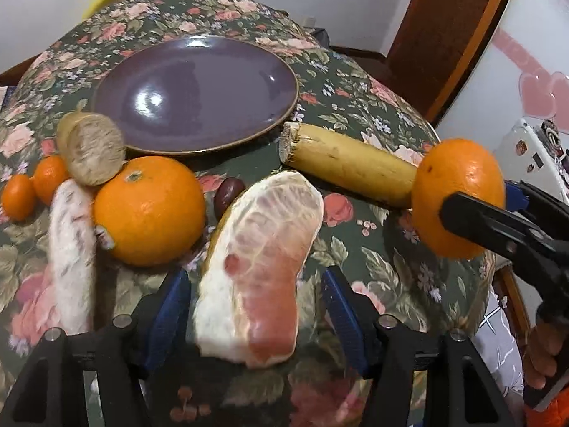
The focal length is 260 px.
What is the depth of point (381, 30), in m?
1.644
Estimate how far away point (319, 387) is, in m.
0.098
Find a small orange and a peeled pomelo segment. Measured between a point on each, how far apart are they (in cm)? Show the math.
Small orange: pixel (458, 164), depth ≈ 9.3 cm
Peeled pomelo segment: pixel (245, 315), depth ≈ 10.0 cm
Offset in the image plane ≈ 12.0 cm
Depth offset = 10.0 - 9.3 = 0.7 cm
Distance = √(offset in the image plane² + depth offset²) = √(12.0² + 0.7²) = 12.0 cm
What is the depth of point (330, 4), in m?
1.344
